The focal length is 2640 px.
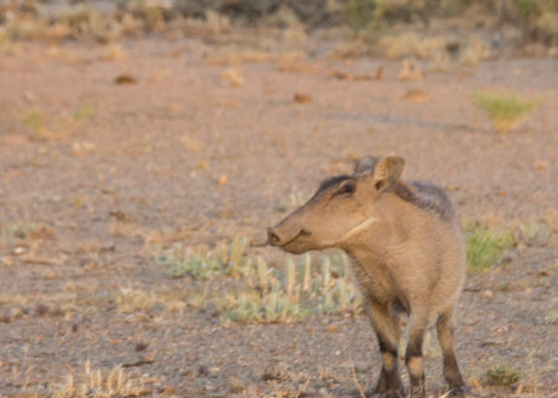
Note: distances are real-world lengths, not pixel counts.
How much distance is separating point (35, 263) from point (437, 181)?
562 centimetres

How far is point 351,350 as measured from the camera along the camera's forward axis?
13.3 m

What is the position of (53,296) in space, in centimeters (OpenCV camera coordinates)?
(-134, 58, 1580)

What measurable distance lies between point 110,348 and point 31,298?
2156 mm

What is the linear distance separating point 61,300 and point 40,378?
126 inches

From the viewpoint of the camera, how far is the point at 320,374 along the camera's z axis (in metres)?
12.2

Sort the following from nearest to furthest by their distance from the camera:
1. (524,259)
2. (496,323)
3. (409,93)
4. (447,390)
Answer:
(447,390), (496,323), (524,259), (409,93)

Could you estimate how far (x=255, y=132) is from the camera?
26400 millimetres

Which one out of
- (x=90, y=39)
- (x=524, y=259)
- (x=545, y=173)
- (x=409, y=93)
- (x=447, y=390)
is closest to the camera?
(x=447, y=390)

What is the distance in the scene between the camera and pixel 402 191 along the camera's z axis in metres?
10.4

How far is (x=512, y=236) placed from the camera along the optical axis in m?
18.0

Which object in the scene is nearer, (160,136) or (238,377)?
(238,377)

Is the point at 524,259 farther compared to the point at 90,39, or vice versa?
the point at 90,39

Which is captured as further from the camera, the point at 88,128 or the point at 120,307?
the point at 88,128

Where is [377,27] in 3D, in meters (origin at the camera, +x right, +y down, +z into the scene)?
(1.34, -2.34, 36.12)

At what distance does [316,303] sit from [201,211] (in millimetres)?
5486

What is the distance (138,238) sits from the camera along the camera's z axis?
62.7 ft

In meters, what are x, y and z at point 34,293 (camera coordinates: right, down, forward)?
(-1.49, 0.57, 16.16)

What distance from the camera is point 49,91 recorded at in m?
29.8

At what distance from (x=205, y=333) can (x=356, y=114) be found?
13959mm

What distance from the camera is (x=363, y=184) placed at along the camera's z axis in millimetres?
10146

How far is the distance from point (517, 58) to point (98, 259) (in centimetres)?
1725

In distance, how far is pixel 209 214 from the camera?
20.5 m
